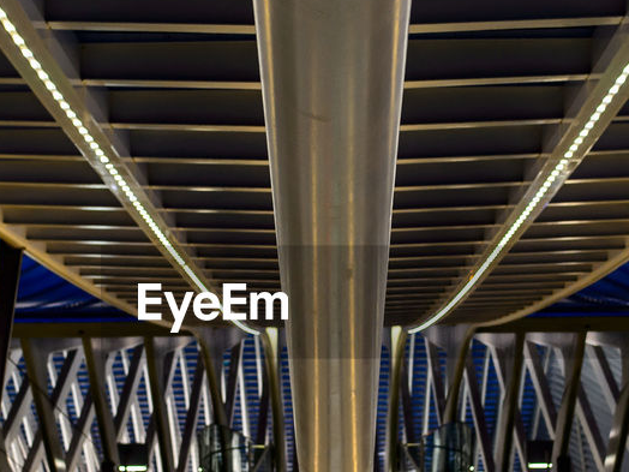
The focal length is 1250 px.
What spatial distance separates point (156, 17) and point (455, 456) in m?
24.8

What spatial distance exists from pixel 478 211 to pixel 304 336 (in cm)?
746

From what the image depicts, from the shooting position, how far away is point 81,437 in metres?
52.7

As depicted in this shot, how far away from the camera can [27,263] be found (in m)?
43.3

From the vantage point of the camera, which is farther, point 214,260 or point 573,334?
point 573,334

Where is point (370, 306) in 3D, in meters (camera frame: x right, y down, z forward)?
(0.35, 0.45, 7.89)

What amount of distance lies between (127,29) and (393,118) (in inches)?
179

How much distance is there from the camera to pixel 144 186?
13.6m

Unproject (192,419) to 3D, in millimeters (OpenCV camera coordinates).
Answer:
(-5475, 8259, 55847)

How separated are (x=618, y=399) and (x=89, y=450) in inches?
1613

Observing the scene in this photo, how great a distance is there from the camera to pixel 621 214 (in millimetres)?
16266

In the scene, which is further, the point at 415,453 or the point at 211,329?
the point at 211,329

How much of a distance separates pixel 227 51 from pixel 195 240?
5.82 m

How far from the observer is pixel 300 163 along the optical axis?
5.80 m

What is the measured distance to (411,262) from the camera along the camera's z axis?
1799 centimetres

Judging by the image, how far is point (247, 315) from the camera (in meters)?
21.8

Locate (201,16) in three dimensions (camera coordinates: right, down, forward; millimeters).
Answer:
(-867, -1676, 9669)

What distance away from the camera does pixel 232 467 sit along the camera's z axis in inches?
1268

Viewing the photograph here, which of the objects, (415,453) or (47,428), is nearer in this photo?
(415,453)

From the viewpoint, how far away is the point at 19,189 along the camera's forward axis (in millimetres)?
15406

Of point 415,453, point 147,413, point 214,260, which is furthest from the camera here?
point 147,413

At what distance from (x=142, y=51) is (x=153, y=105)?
3.84 ft

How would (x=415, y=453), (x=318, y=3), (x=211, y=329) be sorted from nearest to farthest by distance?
1. (x=318, y=3)
2. (x=415, y=453)
3. (x=211, y=329)
